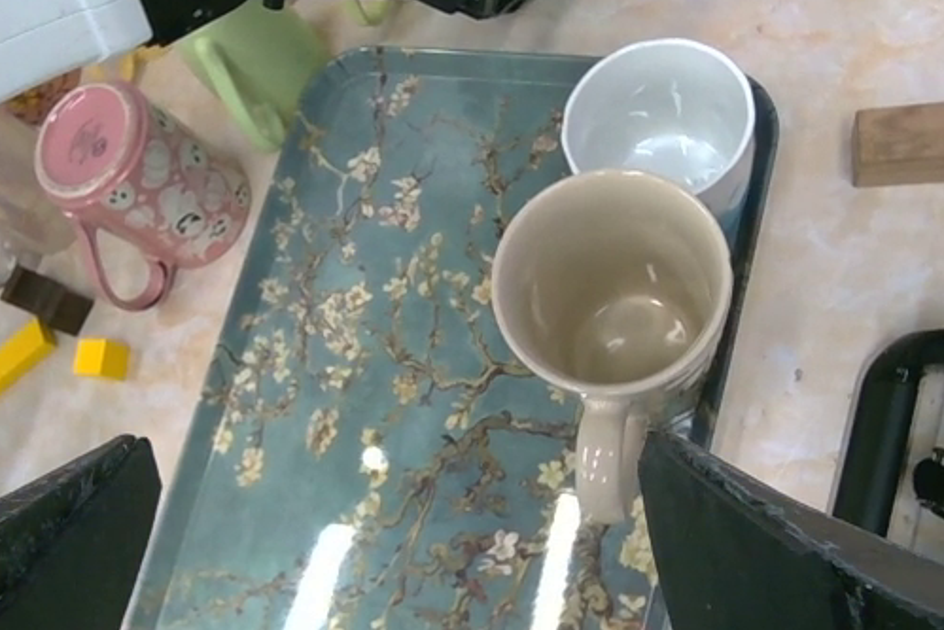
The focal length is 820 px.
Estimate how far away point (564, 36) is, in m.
0.520
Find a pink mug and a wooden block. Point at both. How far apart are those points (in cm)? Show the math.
Pink mug: at (137, 161), depth: about 47.7 cm
Wooden block: at (926, 140), depth: about 39.6 cm
Gap in the image plane: about 41.2 cm
Depth gap = 47.7 - 39.6 = 8.1 cm
Total distance = sqrt(gap in the image plane^2 + depth gap^2) = sqrt(41.2^2 + 8.1^2) = 42.0 cm
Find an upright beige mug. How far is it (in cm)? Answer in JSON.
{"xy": [611, 284], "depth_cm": 42.8}
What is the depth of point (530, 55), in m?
0.506
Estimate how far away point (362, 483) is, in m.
0.484
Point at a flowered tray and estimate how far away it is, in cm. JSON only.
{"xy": [373, 447], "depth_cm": 48.7}
